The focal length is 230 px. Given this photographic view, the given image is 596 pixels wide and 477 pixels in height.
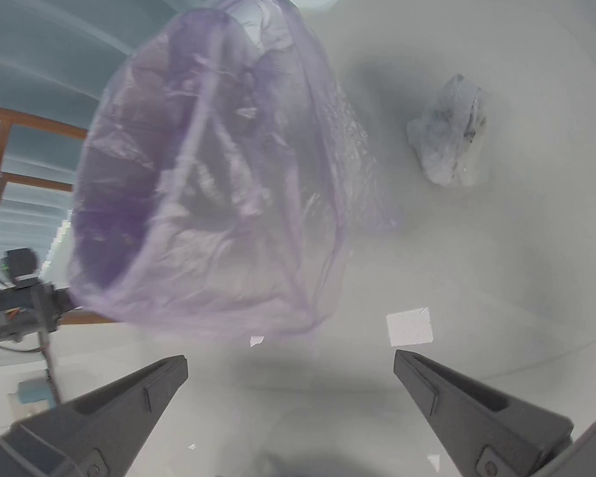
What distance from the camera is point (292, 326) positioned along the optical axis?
0.991 feet

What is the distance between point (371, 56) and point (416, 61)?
0.232 ft

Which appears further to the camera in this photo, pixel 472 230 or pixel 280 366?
pixel 280 366

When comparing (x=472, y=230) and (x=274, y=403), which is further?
(x=274, y=403)

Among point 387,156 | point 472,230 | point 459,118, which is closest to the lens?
point 459,118

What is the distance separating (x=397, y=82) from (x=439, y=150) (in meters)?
0.136

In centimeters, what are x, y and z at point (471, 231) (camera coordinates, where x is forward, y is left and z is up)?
(21.4, -19.4, 0.9)

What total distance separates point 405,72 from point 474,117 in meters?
0.158

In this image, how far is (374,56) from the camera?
0.927 feet

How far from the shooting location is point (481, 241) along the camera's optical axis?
0.208m

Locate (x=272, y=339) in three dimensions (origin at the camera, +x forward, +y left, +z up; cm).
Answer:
(31.7, 3.8, -15.2)

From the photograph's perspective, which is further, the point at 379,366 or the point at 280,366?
the point at 280,366

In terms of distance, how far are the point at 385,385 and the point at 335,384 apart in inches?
2.69

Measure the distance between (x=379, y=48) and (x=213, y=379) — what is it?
25.03 inches

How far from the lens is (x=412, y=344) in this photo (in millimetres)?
231

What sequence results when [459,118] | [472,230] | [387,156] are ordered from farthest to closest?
[387,156], [472,230], [459,118]

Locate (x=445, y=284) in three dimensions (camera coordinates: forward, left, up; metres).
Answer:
(0.223, -0.166, -0.050)

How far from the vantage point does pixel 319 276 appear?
0.292 meters

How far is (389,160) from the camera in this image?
270 millimetres

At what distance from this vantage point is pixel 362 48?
0.954 feet

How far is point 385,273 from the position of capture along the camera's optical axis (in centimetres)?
25.6

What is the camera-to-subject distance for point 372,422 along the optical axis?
0.780 ft

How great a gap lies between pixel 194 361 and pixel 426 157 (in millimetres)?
508
